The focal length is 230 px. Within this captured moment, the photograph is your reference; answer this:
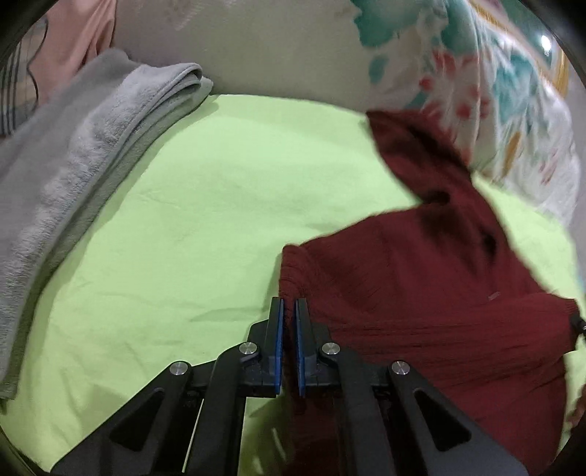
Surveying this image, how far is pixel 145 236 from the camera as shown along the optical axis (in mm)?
169

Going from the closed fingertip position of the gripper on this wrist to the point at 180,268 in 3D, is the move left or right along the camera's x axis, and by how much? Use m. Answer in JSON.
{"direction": "left", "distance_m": 0.083}

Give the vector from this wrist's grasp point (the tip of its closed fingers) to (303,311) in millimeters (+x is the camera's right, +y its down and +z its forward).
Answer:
(7, -5, -28)

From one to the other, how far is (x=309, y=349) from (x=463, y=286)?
19.7 cm

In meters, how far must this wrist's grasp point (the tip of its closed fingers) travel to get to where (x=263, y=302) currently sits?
0.032

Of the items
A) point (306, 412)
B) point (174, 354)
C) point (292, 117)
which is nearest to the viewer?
point (306, 412)

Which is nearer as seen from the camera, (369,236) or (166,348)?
(166,348)

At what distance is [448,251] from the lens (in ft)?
0.647

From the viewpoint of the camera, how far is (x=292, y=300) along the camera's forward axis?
13.9 centimetres

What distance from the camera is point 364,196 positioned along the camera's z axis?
0.229 m

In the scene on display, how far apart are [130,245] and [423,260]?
0.264 m

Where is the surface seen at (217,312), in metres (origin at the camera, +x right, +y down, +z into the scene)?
(-0.049, 0.045, 0.146)

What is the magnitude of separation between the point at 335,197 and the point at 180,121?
0.768 feet

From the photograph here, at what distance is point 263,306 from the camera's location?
0.155 metres

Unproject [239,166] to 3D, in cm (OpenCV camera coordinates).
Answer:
(-5.2, -8.5, 22.3)

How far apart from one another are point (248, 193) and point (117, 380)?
0.195 metres

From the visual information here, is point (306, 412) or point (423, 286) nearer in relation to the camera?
point (306, 412)

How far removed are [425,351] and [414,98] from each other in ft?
1.238

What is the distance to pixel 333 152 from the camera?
260mm

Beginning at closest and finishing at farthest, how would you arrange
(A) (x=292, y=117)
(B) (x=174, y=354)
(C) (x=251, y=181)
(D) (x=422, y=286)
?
1. (B) (x=174, y=354)
2. (D) (x=422, y=286)
3. (C) (x=251, y=181)
4. (A) (x=292, y=117)

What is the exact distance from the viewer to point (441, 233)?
20.3 centimetres

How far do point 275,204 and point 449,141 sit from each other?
274 mm

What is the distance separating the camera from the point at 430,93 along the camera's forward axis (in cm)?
26.1

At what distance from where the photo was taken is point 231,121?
26.4 cm

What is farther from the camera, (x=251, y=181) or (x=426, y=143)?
(x=426, y=143)

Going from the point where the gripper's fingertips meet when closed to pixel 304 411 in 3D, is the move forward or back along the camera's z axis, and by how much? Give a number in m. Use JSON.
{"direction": "back", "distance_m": 0.028}

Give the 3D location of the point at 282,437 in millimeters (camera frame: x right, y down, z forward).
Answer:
(-4, 117, 103)
